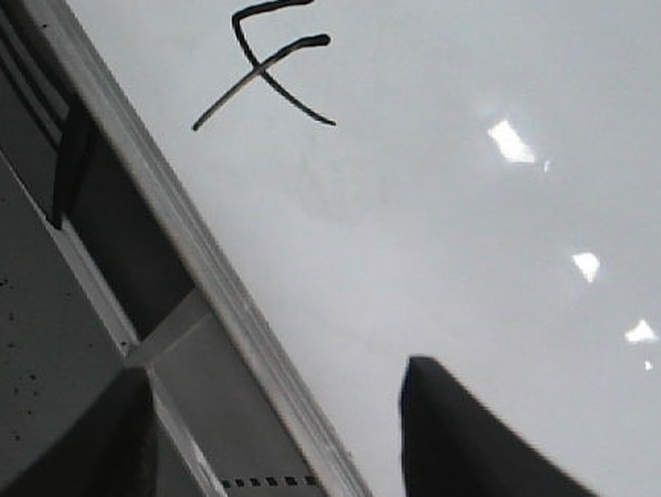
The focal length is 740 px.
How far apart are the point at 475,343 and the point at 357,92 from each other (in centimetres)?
11.4

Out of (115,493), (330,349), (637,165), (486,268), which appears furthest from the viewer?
(330,349)

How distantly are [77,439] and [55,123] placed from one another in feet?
1.606

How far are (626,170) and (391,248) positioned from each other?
0.310 ft

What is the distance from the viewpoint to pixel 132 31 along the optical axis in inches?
13.42

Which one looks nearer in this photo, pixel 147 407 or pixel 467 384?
pixel 147 407

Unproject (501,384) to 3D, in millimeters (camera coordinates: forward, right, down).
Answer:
(313, 69, 55)

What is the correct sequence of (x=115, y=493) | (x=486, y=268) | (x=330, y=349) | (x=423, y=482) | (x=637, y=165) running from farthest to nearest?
(x=330, y=349), (x=486, y=268), (x=637, y=165), (x=423, y=482), (x=115, y=493)

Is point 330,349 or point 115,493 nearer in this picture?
point 115,493

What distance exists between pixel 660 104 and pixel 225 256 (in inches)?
7.47

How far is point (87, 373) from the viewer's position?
1120mm

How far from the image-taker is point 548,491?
7.9 centimetres

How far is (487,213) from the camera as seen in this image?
302 mm

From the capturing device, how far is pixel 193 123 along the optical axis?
33.9cm

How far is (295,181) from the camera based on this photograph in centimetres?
32.8

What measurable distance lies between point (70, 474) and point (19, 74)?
1.724ft

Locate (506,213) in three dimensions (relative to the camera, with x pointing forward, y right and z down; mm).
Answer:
(300, 69, -14)

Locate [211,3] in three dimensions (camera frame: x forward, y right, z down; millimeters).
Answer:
(325, -53, -108)

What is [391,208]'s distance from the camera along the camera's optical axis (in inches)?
12.41

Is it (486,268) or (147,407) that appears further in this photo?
(486,268)

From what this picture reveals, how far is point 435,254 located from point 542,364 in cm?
6.0

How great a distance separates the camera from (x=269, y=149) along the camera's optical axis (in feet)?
1.079

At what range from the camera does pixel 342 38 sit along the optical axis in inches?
12.15
